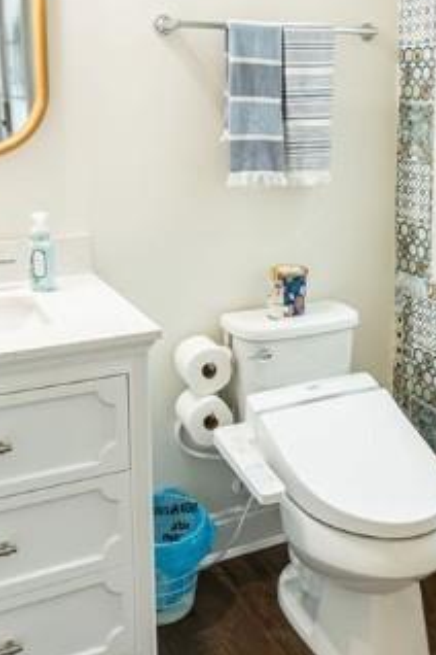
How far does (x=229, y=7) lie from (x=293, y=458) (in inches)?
45.7

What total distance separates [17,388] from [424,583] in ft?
4.39

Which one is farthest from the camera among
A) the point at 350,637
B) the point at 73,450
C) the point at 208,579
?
the point at 208,579

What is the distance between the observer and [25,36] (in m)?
1.93

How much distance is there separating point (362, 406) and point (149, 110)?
926mm

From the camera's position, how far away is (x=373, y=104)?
93.4 inches

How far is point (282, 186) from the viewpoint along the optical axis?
2.31m

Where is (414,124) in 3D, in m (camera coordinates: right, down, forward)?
(0.57, -0.59, 2.34)

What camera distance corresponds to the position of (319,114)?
2.18 meters

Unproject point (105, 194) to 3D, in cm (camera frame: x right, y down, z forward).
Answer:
(-28, -34, 211)

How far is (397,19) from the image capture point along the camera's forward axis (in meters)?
2.33

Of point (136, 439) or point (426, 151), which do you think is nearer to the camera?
point (136, 439)

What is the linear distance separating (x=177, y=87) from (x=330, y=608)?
4.35 feet

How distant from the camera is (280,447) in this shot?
1.96m

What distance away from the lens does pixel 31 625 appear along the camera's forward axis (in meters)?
1.74

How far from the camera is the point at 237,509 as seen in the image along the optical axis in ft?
8.19

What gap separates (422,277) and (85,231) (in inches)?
38.4

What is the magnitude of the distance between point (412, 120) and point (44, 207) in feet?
3.53

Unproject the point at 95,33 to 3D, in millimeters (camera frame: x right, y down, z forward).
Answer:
(-302, -723, 1999)

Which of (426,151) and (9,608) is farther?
(426,151)

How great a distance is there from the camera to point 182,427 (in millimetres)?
2292

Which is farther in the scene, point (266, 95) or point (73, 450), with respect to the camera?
point (266, 95)

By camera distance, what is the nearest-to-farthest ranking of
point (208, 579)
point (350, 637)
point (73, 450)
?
point (73, 450) < point (350, 637) < point (208, 579)
